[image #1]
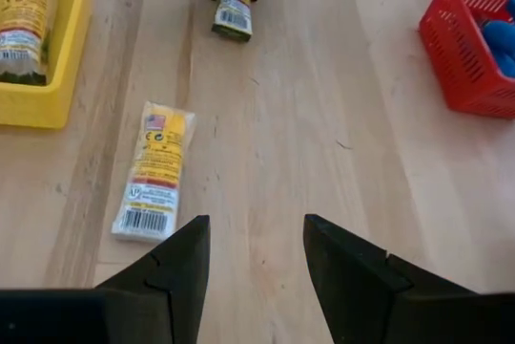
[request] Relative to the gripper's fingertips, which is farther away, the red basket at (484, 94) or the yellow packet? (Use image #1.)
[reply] red basket
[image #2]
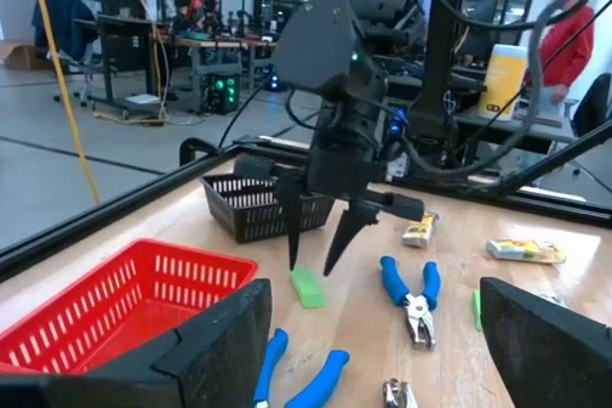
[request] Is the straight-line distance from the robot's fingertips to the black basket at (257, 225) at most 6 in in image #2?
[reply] no
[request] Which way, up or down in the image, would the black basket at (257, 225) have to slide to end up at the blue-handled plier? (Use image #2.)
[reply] down
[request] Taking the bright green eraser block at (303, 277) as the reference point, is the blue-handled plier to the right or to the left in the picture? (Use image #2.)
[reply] right
